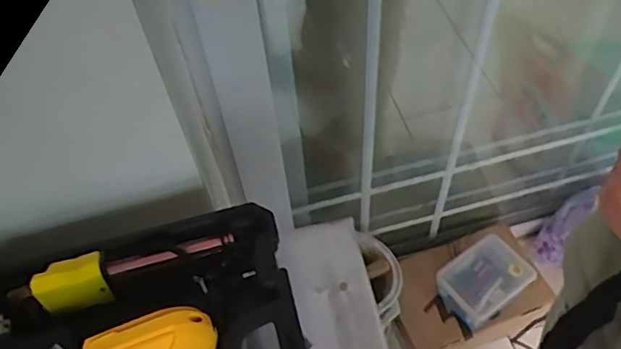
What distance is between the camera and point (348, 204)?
104.5 cm

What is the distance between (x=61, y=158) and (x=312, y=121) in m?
1.002

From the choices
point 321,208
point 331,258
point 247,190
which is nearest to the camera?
point 331,258

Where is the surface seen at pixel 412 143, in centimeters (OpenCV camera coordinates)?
(26.5, -8.1, 145.1)

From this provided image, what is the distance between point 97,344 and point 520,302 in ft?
3.231

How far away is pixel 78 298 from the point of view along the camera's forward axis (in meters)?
0.425

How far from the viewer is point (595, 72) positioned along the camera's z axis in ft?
3.723

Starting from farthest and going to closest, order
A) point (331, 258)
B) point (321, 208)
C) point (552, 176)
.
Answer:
point (552, 176), point (321, 208), point (331, 258)

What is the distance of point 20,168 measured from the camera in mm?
491

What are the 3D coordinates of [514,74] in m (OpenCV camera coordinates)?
(0.551, -0.268, 1.513)

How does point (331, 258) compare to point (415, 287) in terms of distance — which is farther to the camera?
point (415, 287)

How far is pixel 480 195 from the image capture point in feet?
4.070

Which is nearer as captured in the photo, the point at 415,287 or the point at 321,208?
the point at 321,208

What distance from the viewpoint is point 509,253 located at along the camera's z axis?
3.902 feet

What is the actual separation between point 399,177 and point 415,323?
33.9 centimetres

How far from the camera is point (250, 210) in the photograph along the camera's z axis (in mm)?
455

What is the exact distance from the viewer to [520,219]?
136.1 cm

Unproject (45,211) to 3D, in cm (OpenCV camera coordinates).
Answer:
(-25.4, 3.5, 53.8)

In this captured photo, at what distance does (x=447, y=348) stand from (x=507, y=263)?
0.225m

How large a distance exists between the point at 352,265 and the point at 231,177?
0.433m

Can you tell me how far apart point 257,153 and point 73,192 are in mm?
586

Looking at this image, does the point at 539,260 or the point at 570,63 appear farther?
the point at 539,260

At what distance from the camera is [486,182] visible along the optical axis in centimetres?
123.2
